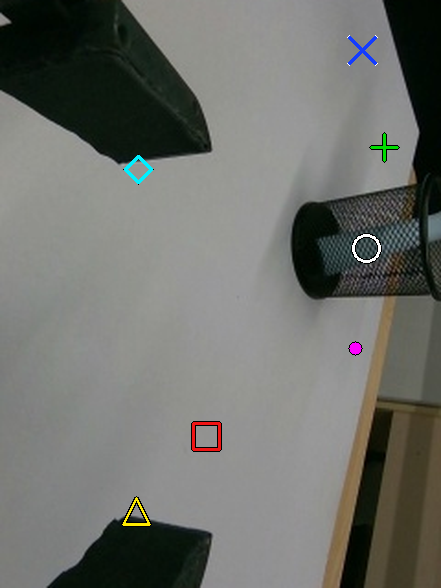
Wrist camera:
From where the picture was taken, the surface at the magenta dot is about 41.3 centimeters away.
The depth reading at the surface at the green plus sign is 50.5 centimeters.
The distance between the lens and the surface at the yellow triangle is 19.4 centimeters.
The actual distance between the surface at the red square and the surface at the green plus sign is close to 43.8 centimeters.
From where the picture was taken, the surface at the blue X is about 45.1 centimeters away.
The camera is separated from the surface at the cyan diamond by 20.3 centimeters.
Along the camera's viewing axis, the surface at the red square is 23.5 centimeters out.
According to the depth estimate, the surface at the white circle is 28.3 centimeters from the camera.
